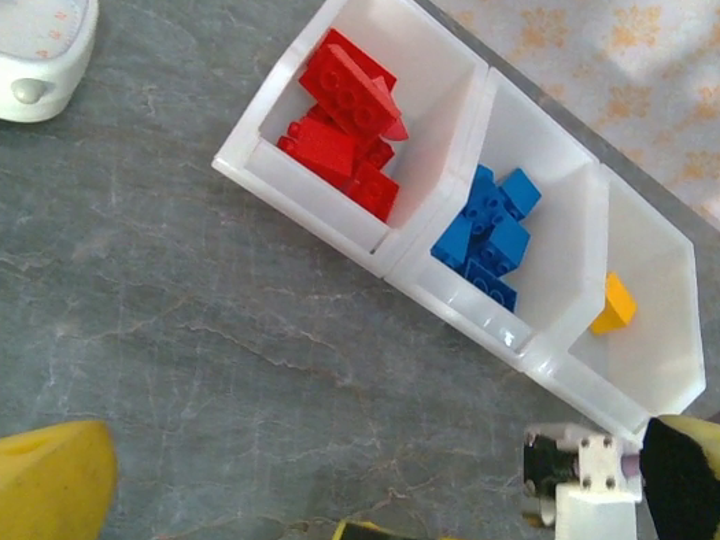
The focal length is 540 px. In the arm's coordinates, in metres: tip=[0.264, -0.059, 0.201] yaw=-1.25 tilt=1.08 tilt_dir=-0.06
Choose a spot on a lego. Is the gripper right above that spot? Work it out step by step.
Lego: pixel (616, 317)
Spot straight below the gripper: (129, 505)
Offset right in the image ~ 0.342 m
Offset up in the image ~ 0.150 m
Image right, in the arm's axes = (cos(yaw), sin(yaw)) = (cos(-1.25), sin(-1.25)) = (0.315, -0.949)
Image up, in the arm's axes = (-sin(yaw), cos(yaw)) = (0.949, 0.315)
Move = offset right * image right + offset up * image up = 0.342 * (0.315, -0.949) + 0.150 * (0.949, 0.315) = (0.250, -0.277) m
Goal = tip + move = (0.264, -0.059) + (0.250, -0.277) = (0.514, -0.336) m
Length of the move = sqrt(0.250**2 + (-0.277)**2) = 0.373 m
Lined up (within 0.02 m)? 0.373 >= 0.02, so no
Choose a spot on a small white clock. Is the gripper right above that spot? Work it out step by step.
Small white clock: pixel (15, 13)
Spot straight below the gripper: (129, 505)
Offset right in the image ~ -0.105 m
Offset up in the image ~ 0.213 m
Image right, in the arm's axes = (cos(yaw), sin(yaw)) = (cos(-1.25), sin(-1.25)) = (0.315, -0.949)
Image up, in the arm's axes = (-sin(yaw), cos(yaw)) = (0.949, 0.315)
Move = offset right * image right + offset up * image up = -0.105 * (0.315, -0.949) + 0.213 * (0.949, 0.315) = (0.169, 0.167) m
Goal = tip + move = (0.264, -0.059) + (0.169, 0.167) = (0.433, 0.108) m
Length of the move = sqrt(0.169**2 + 0.167**2) = 0.238 m
Lined up (within 0.02 m)? 0.238 >= 0.02, so no
